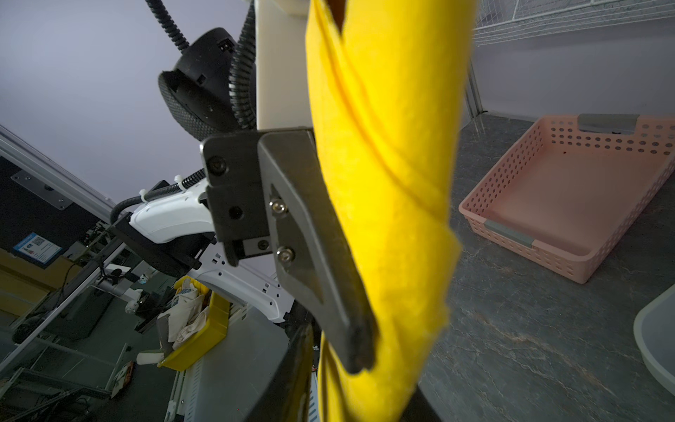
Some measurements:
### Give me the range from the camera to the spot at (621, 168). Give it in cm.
~44.0 cm.

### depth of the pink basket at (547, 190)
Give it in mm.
~494 mm.

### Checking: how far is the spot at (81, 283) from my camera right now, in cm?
~63.4 cm.

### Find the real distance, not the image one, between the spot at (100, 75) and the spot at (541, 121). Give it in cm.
~96.8 cm.

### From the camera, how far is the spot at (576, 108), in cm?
~55.7 cm.

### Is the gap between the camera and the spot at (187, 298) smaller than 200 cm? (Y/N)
Y.

